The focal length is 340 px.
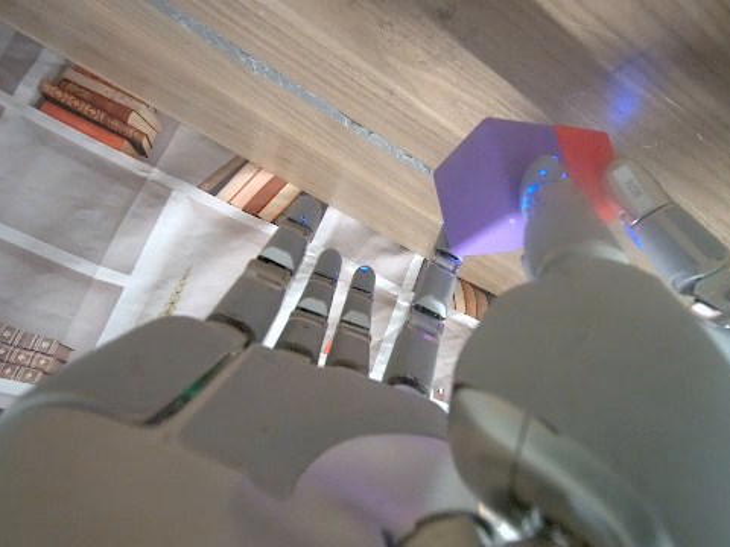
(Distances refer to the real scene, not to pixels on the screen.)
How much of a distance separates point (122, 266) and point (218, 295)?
12.7 cm

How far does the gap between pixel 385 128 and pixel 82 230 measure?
1.487 ft

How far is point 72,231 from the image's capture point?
1.649 ft

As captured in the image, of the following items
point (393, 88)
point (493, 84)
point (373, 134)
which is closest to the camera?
point (493, 84)

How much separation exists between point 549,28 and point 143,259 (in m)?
0.546

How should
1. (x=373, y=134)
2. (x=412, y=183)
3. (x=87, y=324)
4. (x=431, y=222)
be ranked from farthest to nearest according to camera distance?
(x=87, y=324) → (x=431, y=222) → (x=412, y=183) → (x=373, y=134)

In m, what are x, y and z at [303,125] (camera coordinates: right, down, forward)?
(-0.063, -0.144, 0.372)

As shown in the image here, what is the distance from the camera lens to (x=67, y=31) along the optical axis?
422 mm

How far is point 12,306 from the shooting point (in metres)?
0.480

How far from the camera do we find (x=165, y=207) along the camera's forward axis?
52.6 centimetres

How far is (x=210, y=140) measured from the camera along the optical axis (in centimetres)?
54.3

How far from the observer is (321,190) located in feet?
1.737

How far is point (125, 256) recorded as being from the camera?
51.3cm

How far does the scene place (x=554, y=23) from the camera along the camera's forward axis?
165 millimetres

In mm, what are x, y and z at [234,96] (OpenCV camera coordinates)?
(-137, -175, 384)

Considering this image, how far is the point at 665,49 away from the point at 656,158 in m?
0.076

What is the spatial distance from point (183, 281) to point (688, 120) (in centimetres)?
57.6

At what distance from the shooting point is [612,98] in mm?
184

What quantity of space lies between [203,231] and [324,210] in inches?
7.31

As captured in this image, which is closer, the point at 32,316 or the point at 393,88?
the point at 393,88

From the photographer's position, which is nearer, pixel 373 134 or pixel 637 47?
pixel 637 47

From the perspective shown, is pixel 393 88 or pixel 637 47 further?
pixel 393 88

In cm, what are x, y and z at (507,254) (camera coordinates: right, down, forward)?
(19.0, -2.3, 43.9)
